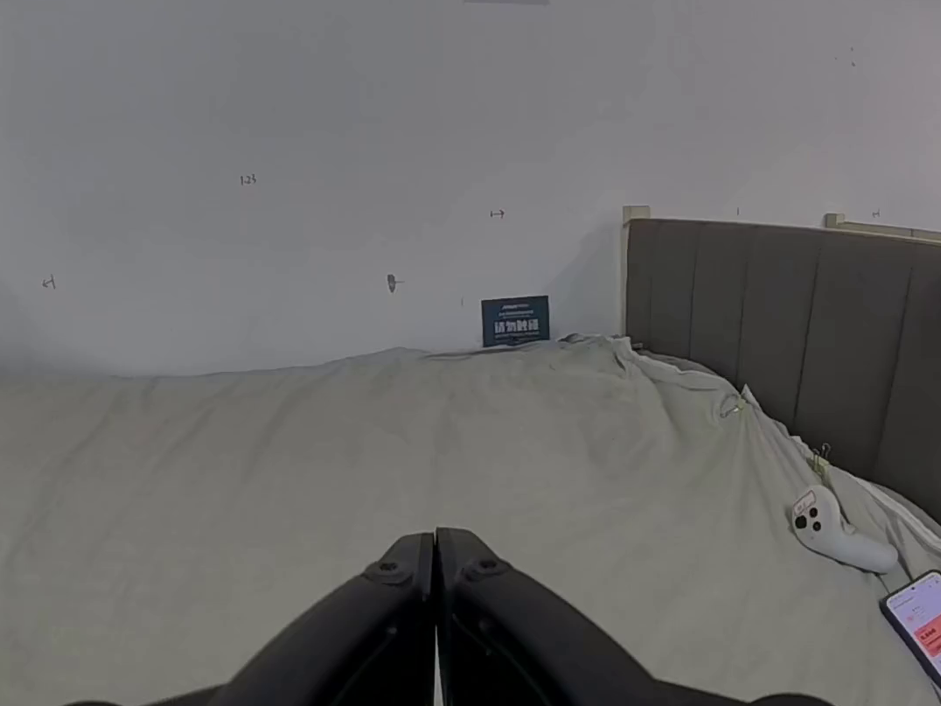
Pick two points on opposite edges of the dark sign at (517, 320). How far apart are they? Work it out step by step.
Real size ~ 17.5 cm
Endpoints: (482, 323), (548, 318)
Size in the image = sqrt((548 - 482)**2 + (323 - 318)**2) = 66 px
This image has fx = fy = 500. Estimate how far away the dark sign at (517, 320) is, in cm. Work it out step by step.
Depth = focal length * real size / size in the image = 500 * 17.5 / 66 = 132.6 cm
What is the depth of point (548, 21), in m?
1.12
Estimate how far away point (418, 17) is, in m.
1.09
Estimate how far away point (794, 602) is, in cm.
32.6
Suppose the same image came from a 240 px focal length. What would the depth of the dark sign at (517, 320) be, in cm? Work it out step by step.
Depth = focal length * real size / size in the image = 240 * 17.5 / 66 = 63.6 cm
